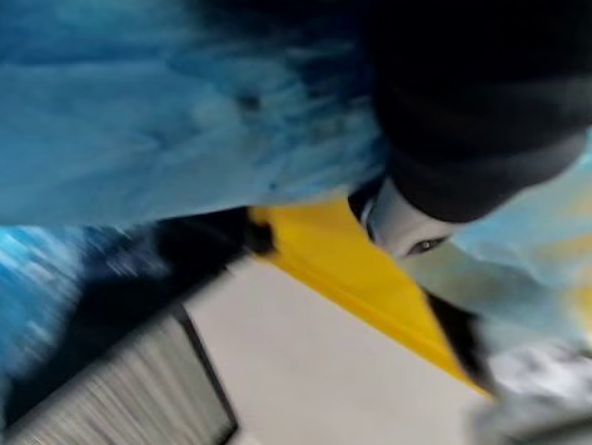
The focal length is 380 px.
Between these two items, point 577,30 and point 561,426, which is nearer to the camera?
point 577,30

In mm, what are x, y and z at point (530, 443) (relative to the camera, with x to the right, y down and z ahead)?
(66, 62, 101)

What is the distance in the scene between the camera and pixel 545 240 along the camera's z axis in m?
0.111

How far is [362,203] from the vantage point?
103 mm

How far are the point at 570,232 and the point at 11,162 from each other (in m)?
0.144

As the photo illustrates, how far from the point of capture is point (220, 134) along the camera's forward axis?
0.086 metres

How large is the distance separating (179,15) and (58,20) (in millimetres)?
21

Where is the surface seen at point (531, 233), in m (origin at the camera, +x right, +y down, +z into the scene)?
(0.078, 0.004, 0.117)

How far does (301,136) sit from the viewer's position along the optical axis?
8.6 cm

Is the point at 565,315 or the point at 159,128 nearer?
the point at 159,128

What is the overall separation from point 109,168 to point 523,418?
0.128 m

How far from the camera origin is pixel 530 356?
0.112m

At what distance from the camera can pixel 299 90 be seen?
82 mm

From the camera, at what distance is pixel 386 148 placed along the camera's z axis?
0.082m

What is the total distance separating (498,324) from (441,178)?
8.3 centimetres

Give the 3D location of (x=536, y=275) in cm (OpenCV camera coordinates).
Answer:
(8.5, 1.8, 12.5)

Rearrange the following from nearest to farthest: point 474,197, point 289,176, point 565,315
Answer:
point 474,197 < point 289,176 < point 565,315

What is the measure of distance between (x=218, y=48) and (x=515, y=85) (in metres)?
0.059

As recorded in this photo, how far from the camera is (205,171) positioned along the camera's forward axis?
8.8cm

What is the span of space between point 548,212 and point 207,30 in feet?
0.352

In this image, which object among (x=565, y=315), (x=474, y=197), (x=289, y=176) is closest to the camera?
(x=474, y=197)

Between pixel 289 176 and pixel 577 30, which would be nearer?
pixel 577 30

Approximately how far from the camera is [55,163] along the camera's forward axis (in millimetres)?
85
